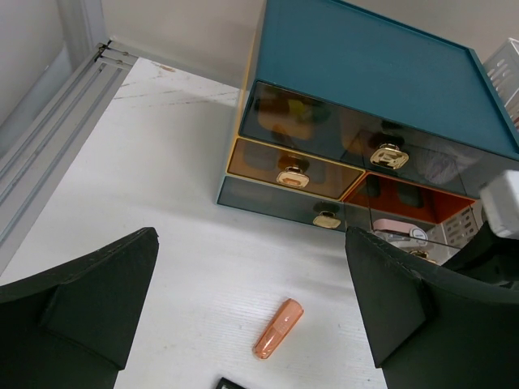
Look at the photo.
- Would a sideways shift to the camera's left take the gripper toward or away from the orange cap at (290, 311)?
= away from
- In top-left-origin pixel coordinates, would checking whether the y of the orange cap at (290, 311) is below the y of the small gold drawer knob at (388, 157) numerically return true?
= no
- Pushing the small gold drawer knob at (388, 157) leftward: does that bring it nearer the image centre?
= yes
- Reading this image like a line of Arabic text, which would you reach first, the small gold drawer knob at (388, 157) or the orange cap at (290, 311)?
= the small gold drawer knob
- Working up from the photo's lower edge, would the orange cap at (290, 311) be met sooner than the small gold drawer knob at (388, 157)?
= yes
